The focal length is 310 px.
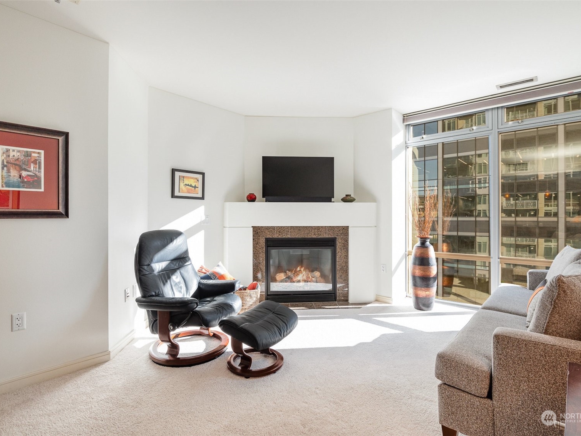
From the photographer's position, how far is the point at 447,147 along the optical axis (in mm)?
4178

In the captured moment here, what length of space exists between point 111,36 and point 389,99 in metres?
3.01

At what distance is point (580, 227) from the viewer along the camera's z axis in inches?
131

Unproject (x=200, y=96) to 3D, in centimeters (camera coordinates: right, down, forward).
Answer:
(-108, -146, 375)

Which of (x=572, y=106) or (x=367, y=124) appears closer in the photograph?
(x=572, y=106)

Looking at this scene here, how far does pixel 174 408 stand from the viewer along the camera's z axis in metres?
1.91

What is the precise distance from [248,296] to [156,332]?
138 centimetres

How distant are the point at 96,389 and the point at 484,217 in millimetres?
4338

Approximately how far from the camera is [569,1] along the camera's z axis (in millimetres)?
2081

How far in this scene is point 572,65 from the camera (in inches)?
117

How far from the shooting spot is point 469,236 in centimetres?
403

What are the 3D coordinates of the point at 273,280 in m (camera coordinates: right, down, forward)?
(-0.23, 0.87, 4.33)

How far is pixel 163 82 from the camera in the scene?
3.33 m

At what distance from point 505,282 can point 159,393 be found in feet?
12.8

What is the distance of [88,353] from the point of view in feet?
8.14

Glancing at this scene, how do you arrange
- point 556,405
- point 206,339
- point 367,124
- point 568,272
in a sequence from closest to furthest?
point 556,405, point 568,272, point 206,339, point 367,124

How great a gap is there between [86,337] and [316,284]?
2.76 m

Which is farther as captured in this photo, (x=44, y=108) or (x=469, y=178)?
(x=469, y=178)

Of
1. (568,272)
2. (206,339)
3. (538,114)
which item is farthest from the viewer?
(538,114)

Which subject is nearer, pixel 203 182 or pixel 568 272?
pixel 568 272

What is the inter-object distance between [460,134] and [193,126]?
3.42 m

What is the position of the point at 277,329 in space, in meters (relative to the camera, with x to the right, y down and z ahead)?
(-0.10, 0.83, 2.32)

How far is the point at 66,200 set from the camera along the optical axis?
2.36 meters
